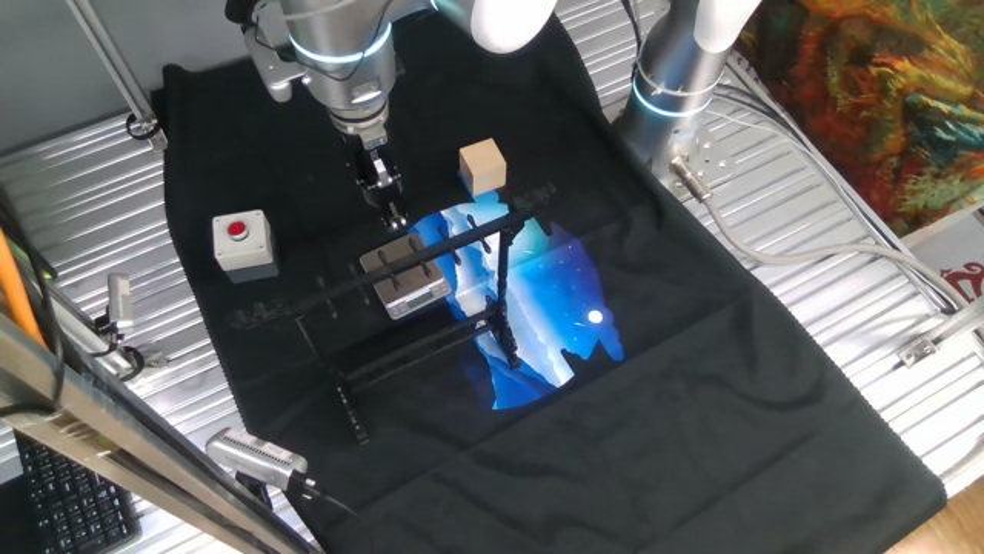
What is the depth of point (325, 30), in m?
0.647
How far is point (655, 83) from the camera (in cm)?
104.8
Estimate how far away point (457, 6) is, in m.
0.635
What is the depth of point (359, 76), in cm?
70.7
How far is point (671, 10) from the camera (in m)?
0.954
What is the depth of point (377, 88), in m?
0.736
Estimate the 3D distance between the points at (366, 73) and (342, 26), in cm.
6.7
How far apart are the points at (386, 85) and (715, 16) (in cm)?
44.2
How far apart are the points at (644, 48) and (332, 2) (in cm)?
56.5
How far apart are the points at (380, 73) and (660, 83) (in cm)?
48.8
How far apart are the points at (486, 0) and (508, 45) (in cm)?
5.2
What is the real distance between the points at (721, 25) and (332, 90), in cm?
52.1
